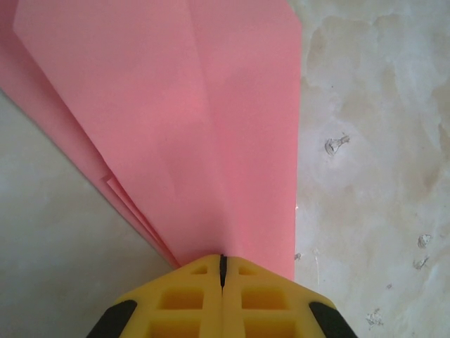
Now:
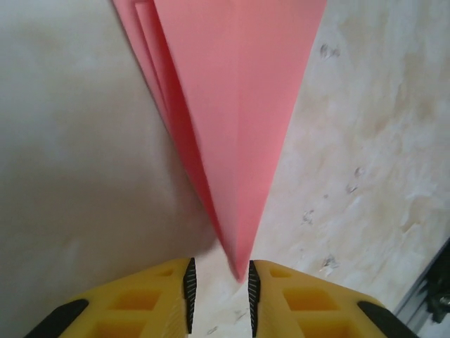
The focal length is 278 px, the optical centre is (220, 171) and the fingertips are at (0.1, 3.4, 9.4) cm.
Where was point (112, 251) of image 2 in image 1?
out of view
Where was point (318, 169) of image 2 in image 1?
[367, 263]
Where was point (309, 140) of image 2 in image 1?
[344, 240]
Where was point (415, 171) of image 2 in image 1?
out of view
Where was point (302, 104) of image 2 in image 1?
[323, 209]
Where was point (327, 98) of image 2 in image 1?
[351, 188]
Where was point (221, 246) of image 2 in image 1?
out of view
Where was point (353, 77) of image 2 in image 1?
[374, 151]
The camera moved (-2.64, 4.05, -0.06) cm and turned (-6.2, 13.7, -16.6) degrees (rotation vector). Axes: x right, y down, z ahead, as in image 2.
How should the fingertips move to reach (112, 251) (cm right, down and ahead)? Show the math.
Same point in image 1: out of view, so can't triangulate
Estimated depth ~ 8.7 cm
Right of the camera = (x - centre x) * depth / focal length = (112 - 220) * 8.7 / 278 = -3.4 cm
Down from the camera = (y - centre y) * depth / focal length = (251 - 171) * 8.7 / 278 = 2.5 cm
Offset = (right, down, depth) - fingertips = (-3.4, 2.5, 8.7) - (0.1, 3.4, 9.4) = (-3.5, -0.9, -0.7) cm
If I closed now, would that point be between the fingertips? maybe
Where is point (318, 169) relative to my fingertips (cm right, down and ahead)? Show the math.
Same point in image 1: (367, 263)
Lens distortion: small
Corrected for the turn = (367, 263) rotated by (6.2, -13.7, 16.6) degrees = (264, 250)
Disparity in y = 250 - 169 = 81 px
Pixels from centre = 250 - 171 = 79 px
Depth = (focal length * move down - pixels from centre * move ahead) / disparity = (278 * 4.05 - 79 * (-0.06)) / 81 = (1125.9 - (-4.74)) / 81 = 1130.64 / 81 = 14.0 cm
Right of the camera = (x - centre x) * depth / focal length = (318 - 220) * 14.0 / 278 = 4.9 cm
Down from the camera = (y - centre y) * depth / focal length = (169 - 171) * 14.0 / 278 = -0.1 cm
Offset = (right, down, depth) - fingertips = (4.9, -0.1, 14.0) - (0.1, 3.4, 9.4) = (4.8, -3.5, 4.6) cm
If I closed now, would that point be between the fingertips? no
